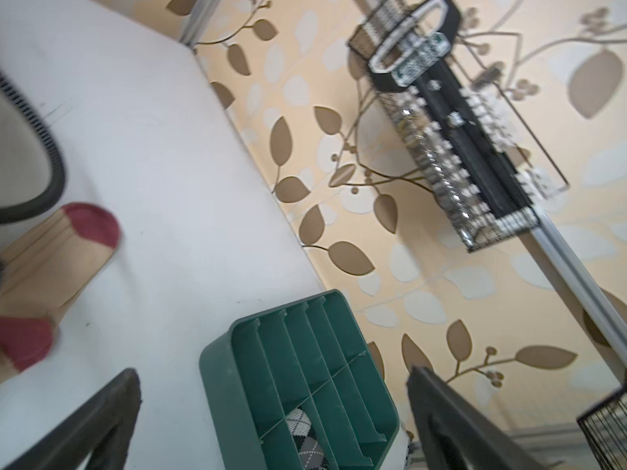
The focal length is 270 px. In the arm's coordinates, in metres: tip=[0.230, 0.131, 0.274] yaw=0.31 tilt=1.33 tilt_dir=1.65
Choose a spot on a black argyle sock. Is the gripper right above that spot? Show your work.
Black argyle sock: pixel (309, 438)
Where the gripper would land: (63, 462)
Error right in the image ≈ 0.248 m
Error up in the image ≈ 0.031 m
Image right, in the arm's axes = (cos(yaw), sin(yaw)) = (cos(0.31), sin(0.31)) = (0.952, 0.305)
Image up, in the arm's axes = (-sin(yaw), cos(yaw)) = (-0.305, 0.952)
Move = error right × image right + error up × image up = 0.248 × (0.952, 0.305) + 0.031 × (-0.305, 0.952) = (0.227, 0.105) m
Target = tip + move = (0.230, 0.131) + (0.227, 0.105) = (0.457, 0.236) m
Distance to move = √(0.227² + 0.105²) = 0.250 m
Lined up (within 0.02 m)? 0.250 ≥ 0.02, so no
